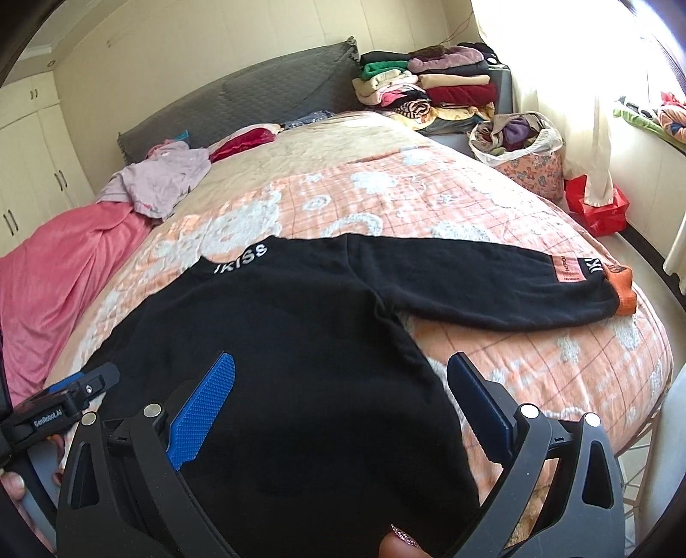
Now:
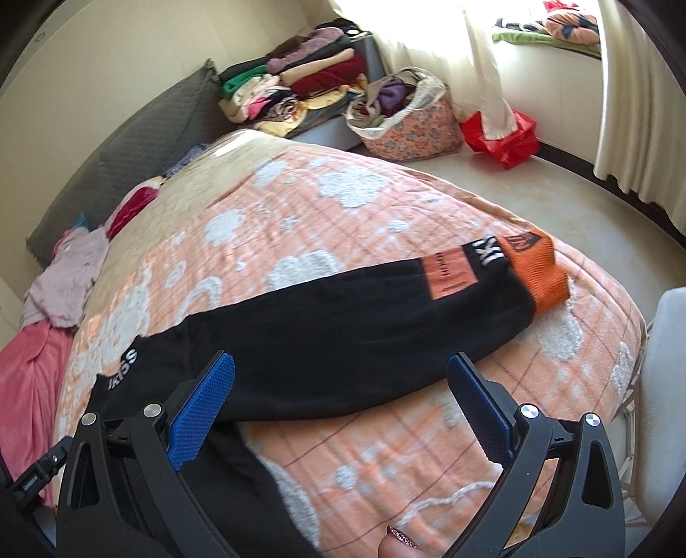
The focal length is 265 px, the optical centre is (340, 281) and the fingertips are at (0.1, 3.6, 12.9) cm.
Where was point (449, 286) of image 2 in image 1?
[568, 277]
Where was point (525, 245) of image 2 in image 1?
[616, 270]
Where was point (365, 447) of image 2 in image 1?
[513, 359]
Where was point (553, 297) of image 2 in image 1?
[627, 305]
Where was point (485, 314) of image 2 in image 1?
[588, 300]
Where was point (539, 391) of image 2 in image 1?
[613, 359]
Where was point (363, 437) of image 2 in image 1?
[512, 352]
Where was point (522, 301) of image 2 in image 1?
[612, 298]
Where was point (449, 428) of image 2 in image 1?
[563, 361]
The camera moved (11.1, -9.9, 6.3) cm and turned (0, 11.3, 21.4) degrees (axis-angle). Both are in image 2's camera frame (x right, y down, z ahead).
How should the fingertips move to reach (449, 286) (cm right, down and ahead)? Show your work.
Same point in image 1: (568, 277)
Lens distortion: too large to triangulate
Depth ≈ 21.3 cm
Right of the camera ≈ 9.3 cm
Down from the camera ≈ 0.4 cm
From the fingertips = (right, down, depth) − fingertips = (9.3, 0.4, 21.3) − (0.1, 3.6, 12.9) = (9.2, -3.2, 8.4) cm
Is that point where the fingertips would close? no
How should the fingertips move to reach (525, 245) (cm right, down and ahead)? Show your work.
Same point in image 1: (616, 270)
Lens distortion: too large to triangulate
Depth ≈ 18.8 cm
Right of the camera ≈ 16.1 cm
Down from the camera ≈ -3.2 cm
From the fingertips = (right, down, depth) − fingertips = (16.1, -3.2, 18.8) − (0.1, 3.6, 12.9) = (16.0, -6.8, 5.9) cm
Is that point where the fingertips would close? no
